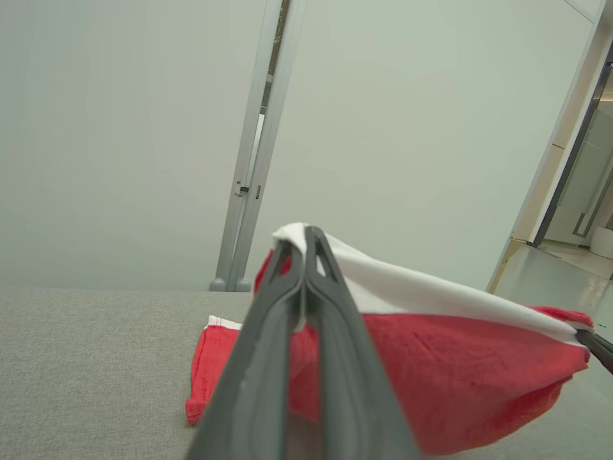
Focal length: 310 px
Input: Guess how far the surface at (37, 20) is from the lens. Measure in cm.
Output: 49.6
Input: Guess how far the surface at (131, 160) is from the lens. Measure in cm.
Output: 63.4
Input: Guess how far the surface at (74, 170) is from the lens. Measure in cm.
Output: 60.1
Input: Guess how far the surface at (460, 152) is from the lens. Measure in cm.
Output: 96.6
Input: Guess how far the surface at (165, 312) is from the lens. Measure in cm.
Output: 41.9
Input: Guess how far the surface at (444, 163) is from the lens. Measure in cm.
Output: 95.6
